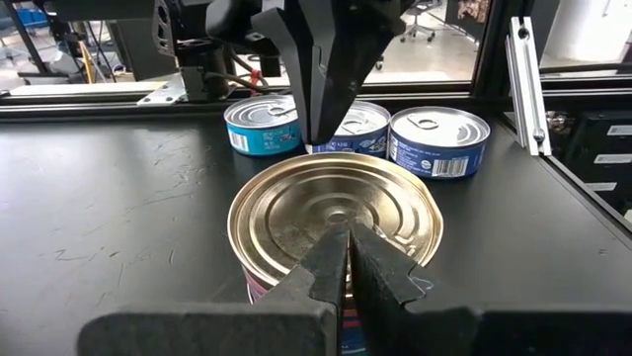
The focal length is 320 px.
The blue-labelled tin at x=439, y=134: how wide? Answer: 7.8 cm
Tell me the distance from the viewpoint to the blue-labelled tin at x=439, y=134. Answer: 27.6 cm
